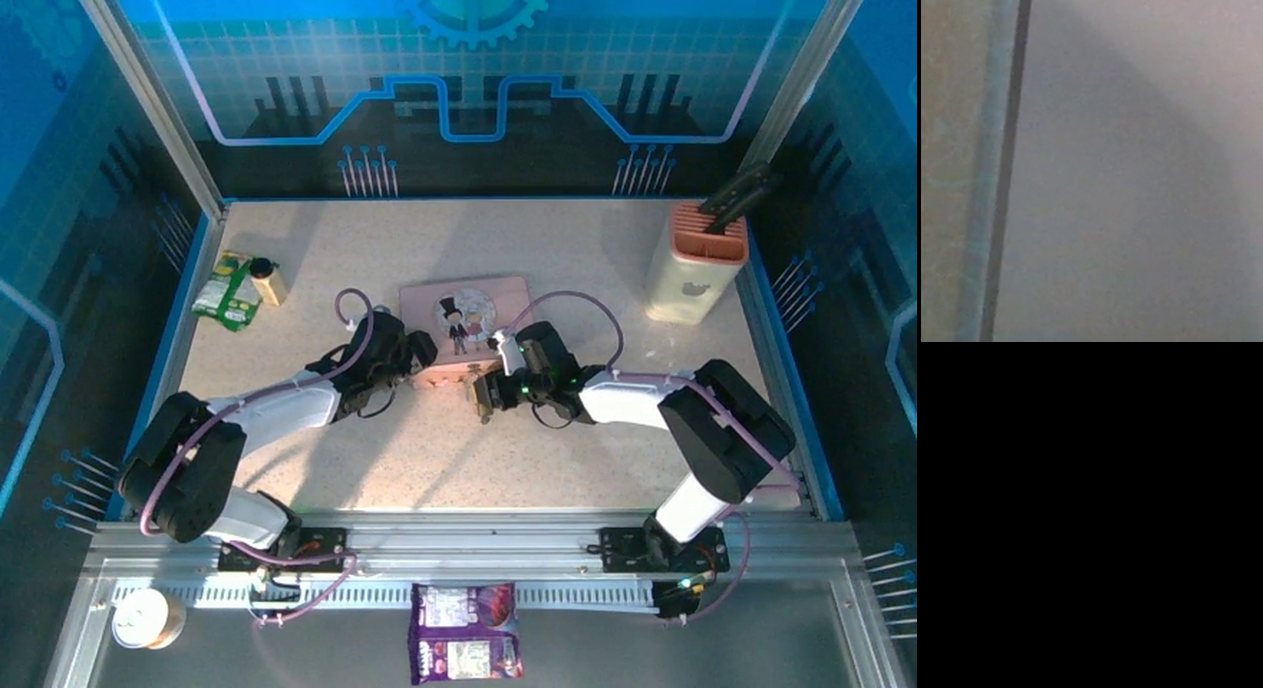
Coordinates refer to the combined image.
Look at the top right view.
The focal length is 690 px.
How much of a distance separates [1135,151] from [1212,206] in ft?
0.050

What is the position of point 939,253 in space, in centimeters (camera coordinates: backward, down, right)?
(-7.9, 1.0, -1.8)

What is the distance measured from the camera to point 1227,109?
9.8 centimetres

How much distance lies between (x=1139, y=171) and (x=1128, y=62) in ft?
0.046

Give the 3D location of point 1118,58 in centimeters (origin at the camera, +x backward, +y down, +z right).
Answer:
(-8.7, -1.4, 0.3)

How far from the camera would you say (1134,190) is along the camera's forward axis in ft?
0.285

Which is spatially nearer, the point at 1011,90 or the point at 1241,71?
the point at 1011,90

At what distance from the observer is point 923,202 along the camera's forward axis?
0.278 feet

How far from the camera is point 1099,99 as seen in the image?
84 mm

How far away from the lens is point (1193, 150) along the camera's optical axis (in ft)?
0.307

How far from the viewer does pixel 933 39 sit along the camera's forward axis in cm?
9.0

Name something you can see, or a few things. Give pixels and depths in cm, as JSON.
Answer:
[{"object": "pink tin", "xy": [1155, 167], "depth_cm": 8.9}]

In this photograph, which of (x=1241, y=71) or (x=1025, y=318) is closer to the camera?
(x=1025, y=318)

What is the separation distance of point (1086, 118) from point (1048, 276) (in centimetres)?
1.9

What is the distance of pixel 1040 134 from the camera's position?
0.259ft

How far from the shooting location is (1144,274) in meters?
0.087

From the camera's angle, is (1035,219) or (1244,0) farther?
(1244,0)

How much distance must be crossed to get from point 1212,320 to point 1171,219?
15mm
